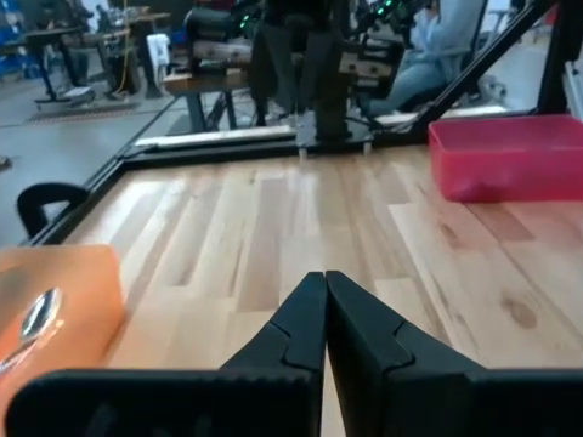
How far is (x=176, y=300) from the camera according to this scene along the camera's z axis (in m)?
0.373

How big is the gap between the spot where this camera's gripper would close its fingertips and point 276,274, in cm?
28.6

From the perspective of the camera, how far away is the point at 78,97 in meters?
5.033

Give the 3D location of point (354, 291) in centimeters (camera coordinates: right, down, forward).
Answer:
(1.4, 1.7, 9.0)

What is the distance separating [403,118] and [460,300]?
0.460 metres

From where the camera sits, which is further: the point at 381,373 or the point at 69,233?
the point at 69,233

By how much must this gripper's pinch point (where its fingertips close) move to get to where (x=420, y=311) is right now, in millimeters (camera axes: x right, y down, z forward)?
(98, 58, 219)

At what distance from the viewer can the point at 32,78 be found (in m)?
5.095

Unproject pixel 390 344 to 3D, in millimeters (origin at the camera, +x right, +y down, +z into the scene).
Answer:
(16, 21, 65)

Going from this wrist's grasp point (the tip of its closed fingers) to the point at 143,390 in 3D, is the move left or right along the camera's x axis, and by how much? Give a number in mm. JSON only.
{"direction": "left", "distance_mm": 23}

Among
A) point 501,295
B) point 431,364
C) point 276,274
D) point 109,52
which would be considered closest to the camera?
point 431,364

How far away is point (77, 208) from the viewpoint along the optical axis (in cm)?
53.9

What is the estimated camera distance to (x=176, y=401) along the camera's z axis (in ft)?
0.114

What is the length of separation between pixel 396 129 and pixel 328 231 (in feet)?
0.990

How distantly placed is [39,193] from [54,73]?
5614 mm

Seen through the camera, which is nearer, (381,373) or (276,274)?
(381,373)

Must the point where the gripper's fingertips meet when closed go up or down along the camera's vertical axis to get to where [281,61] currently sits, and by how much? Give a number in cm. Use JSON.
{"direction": "up", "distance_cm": 14.1}

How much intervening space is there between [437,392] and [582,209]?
1.658 feet

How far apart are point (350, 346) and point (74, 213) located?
54.7 cm

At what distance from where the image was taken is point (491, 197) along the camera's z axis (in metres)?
0.470

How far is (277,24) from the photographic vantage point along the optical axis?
31.8 cm

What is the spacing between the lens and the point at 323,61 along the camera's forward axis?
12.30 inches

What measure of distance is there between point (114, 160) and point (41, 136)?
4.378 m

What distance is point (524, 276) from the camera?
353 millimetres

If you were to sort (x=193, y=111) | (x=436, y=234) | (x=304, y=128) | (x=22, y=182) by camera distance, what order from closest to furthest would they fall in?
(x=436, y=234) → (x=304, y=128) → (x=193, y=111) → (x=22, y=182)

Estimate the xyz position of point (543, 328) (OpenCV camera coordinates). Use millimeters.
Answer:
(194, 85, 300)
